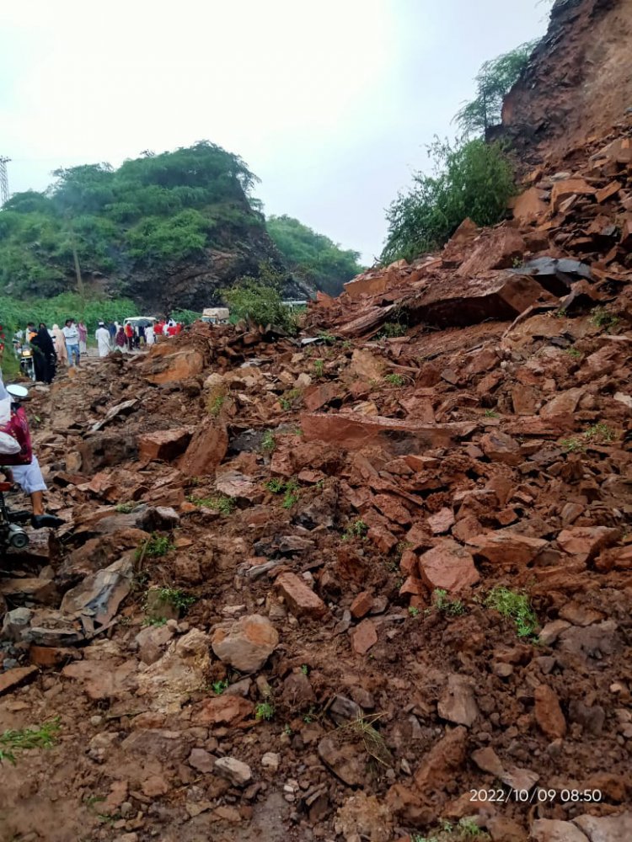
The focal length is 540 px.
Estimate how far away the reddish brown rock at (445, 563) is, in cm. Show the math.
Edges: (436, 544), (467, 590)
Physical size ≈ 29.0 cm
Size in pixels = √((467 - 436)² + (590 - 544)²) = 55 px
Distance from the camera = focal length × physical size / size in pixels = 540 × 29.0 / 55 = 284.7 cm
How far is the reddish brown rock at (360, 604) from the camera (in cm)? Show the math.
Edges: (370, 593), (353, 619)
Physical size ≈ 16.3 cm
Size in pixels = √((370 - 353)² + (619 - 593)²) = 31 px
Distance from the camera = focal length × physical size / size in pixels = 540 × 16.3 / 31 = 283.9 cm
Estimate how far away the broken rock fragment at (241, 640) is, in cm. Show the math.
Edges: (211, 643), (278, 643)
Physical size ≈ 32.9 cm
Size in pixels = 278 - 211 = 67 px
Distance from the camera = focal length × physical size / size in pixels = 540 × 32.9 / 67 = 265.2 cm
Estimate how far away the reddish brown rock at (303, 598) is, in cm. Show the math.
Edges: (278, 575), (319, 618)
Physical size ≈ 32.1 cm
Size in pixels = √((319 - 278)² + (618 - 575)²) = 59 px
Distance from the camera = focal length × physical size / size in pixels = 540 × 32.1 / 59 = 293.8 cm
